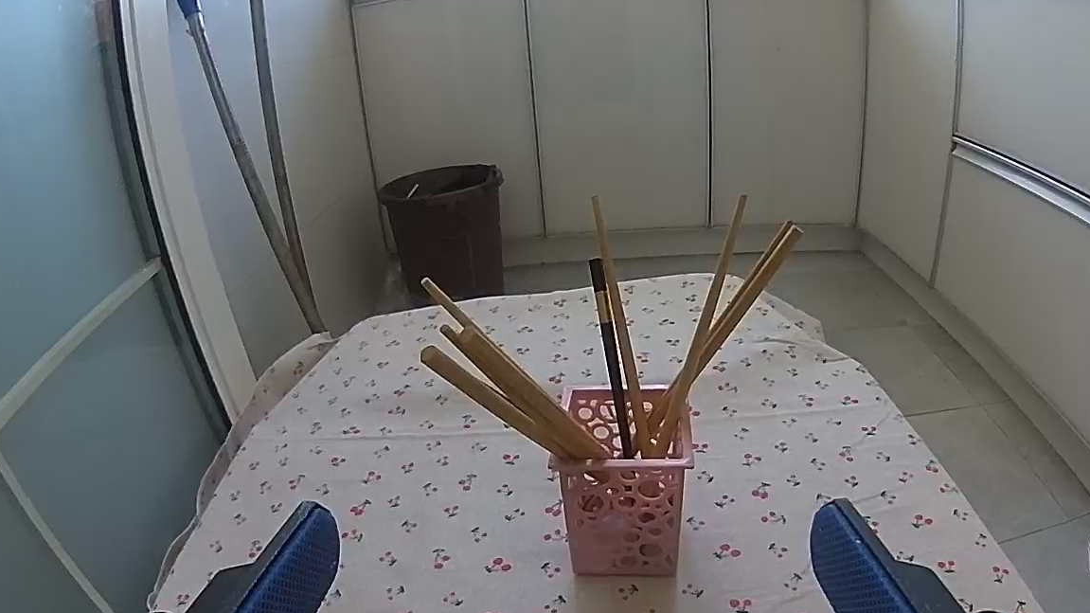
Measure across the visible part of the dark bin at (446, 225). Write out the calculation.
Physical span ≈ 22.5 cm
Edges: (392, 236), (501, 229)
Apparent span = √((501 - 392)² + (236 - 229)²) = 109 px
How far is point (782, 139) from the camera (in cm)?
129.7
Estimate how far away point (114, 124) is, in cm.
36.0
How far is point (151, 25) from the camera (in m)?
0.369
